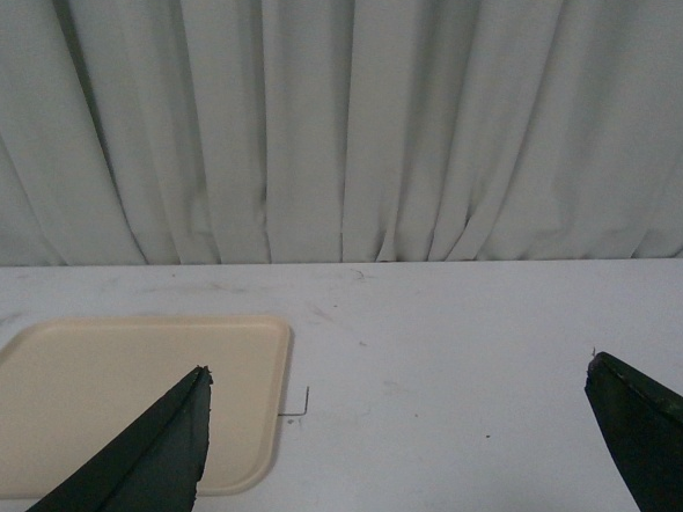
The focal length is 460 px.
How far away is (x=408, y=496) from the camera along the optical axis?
35.1 centimetres

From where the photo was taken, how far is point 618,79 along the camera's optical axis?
50.9 centimetres

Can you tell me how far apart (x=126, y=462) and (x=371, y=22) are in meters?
0.49

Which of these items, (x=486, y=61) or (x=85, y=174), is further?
(x=85, y=174)

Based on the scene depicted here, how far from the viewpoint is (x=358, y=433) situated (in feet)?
1.32

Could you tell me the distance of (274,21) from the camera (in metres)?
0.47

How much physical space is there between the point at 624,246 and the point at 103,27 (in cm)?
70.2

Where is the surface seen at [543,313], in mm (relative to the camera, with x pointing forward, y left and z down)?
(553, -244, 69)

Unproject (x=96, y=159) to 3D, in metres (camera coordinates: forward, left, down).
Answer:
(0.562, 0.298, -0.118)

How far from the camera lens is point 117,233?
24.68 inches

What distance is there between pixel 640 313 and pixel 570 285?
0.284 ft

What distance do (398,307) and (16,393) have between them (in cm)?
41.4

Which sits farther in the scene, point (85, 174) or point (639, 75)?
point (85, 174)

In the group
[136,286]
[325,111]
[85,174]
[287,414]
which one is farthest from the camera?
[136,286]

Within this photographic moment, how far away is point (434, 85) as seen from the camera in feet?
1.72

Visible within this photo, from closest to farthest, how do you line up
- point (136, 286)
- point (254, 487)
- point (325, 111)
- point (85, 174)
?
point (254, 487) → point (325, 111) → point (85, 174) → point (136, 286)

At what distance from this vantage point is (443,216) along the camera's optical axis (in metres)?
0.61

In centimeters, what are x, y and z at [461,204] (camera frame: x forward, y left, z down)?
(59.4, -15.4, -6.6)

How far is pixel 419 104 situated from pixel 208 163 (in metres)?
0.26

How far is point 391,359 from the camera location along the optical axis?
487mm

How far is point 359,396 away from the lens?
0.44 meters

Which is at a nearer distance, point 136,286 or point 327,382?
point 327,382

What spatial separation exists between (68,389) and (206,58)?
36.6 cm
